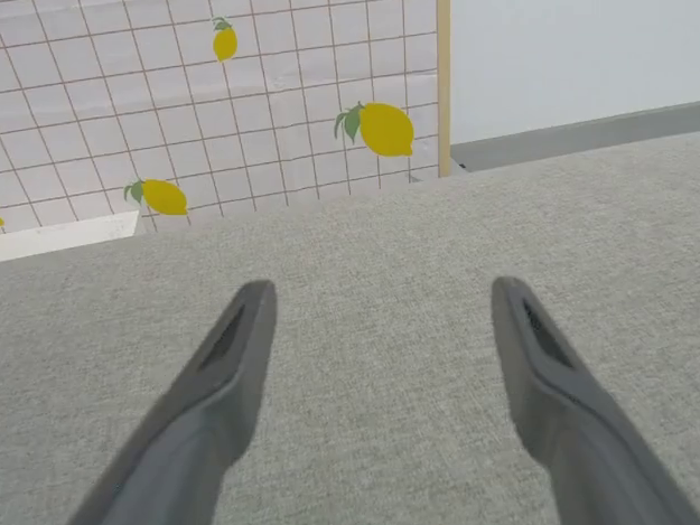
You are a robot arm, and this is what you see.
How far is point <677, 263> from point <112, 108> in millimetres?
Approximately 686mm.

How far is point <674, 83> from point <101, 73> in millimetres?
Approximately 1056mm.

How far is point <423, 264> from point <35, 45> in millimetres?
Approximately 634mm.

Guess how far point <35, 45> is from the lens. [millimetres]
Approximately 648mm.

Pick the farther one: point <423, 264> or point <674, 83>.
Point <674, 83>.

I need the depth offset of point <112, 108> relative to point <677, 263>, please. [millimetres]
Approximately 485mm.

Distance of point <327, 469> from camera < 300mm? Return a boolean.
True

How far does the camera sit from point <101, 73> in millimetres?
Approximately 681mm.

